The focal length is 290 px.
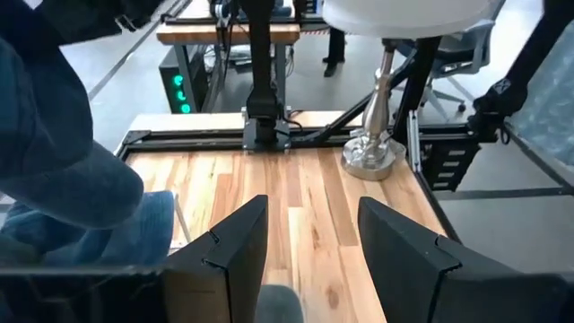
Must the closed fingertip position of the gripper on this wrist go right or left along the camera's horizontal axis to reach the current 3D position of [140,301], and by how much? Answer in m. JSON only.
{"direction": "left", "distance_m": 0.028}

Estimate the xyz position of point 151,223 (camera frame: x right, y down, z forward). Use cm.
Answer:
(-18.3, 7.9, 38.3)

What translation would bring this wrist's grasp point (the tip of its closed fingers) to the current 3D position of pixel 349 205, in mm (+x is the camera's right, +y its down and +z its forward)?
(124, 72, 537)

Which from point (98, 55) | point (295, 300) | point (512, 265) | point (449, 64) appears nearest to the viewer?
point (295, 300)

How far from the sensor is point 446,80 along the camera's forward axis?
307.9 centimetres

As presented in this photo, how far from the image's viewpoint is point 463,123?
0.872 meters

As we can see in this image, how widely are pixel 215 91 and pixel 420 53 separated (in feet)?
6.759

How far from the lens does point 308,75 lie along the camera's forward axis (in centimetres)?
310.6

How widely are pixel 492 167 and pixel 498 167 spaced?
1.67 inches

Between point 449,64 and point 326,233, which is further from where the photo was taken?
point 449,64

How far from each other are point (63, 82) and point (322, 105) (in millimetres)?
2493

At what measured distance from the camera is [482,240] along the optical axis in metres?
1.680

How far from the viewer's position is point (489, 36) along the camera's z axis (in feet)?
6.919

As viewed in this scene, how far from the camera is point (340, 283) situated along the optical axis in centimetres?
50.8

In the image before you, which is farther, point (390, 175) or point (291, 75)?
point (291, 75)

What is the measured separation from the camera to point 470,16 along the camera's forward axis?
407 millimetres

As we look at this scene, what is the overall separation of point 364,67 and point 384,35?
3.067m

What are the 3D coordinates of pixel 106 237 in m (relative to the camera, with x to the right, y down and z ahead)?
(-0.224, 0.090, 0.353)

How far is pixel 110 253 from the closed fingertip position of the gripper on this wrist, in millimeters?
346

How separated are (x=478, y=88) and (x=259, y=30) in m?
3.051

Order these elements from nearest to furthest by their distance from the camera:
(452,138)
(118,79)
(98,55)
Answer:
(452,138) → (118,79) → (98,55)

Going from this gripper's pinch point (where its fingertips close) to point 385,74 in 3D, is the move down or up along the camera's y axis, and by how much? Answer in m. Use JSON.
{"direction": "up", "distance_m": 0.200}

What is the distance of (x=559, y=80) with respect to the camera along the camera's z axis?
213.3 cm

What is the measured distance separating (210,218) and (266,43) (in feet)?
1.246

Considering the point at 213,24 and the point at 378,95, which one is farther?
the point at 213,24

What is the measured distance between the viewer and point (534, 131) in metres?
2.350

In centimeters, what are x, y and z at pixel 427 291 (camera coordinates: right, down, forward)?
(3.1, 2.8, 6.4)
